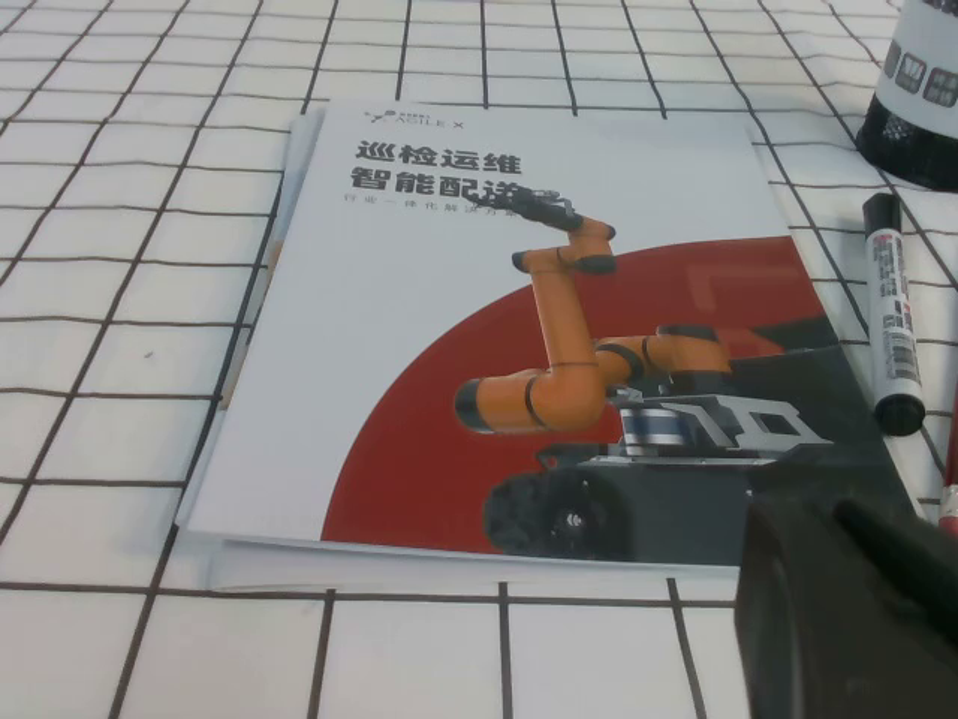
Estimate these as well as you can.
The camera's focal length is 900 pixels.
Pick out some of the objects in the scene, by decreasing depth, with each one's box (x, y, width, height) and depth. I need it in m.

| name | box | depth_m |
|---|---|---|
| white and black bottle | [856, 0, 102, 192] | 0.432 |
| brochure with orange robot | [186, 103, 724, 462] | 0.335 |
| white and black bottle | [864, 193, 61, 243] | 0.300 |
| red pen | [939, 388, 19, 150] | 0.272 |

